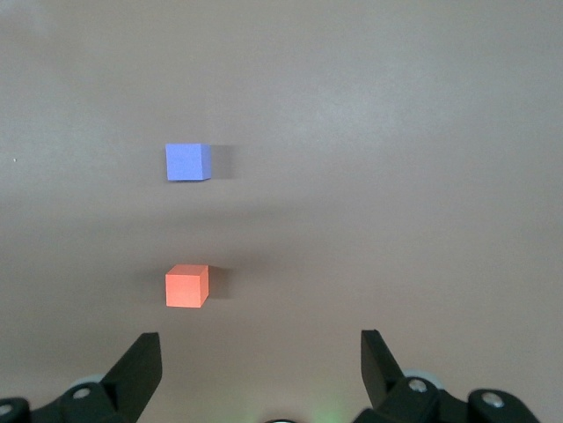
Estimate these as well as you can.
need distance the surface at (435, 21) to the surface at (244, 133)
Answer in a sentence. Taking depth into account, the surface at (435, 21) and the surface at (244, 133) are 37.7 centimetres apart.
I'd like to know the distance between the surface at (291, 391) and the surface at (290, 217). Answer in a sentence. Measured in 3D, the distance from the surface at (291, 391) to the surface at (290, 217) is 36.7 centimetres.
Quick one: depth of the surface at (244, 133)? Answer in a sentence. The distance from the camera to the surface at (244, 133) comes out to 61.5 centimetres.
